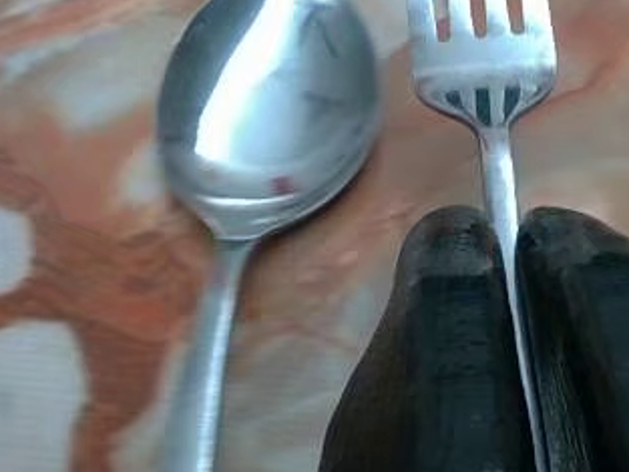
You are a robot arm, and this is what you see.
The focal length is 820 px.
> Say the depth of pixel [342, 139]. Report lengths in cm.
approximately 14.5 cm
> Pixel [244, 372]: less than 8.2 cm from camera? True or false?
false
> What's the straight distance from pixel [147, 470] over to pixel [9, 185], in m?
approximately 0.067 m
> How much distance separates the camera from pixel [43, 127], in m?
approximately 0.170 m
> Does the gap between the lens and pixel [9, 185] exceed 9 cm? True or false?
true
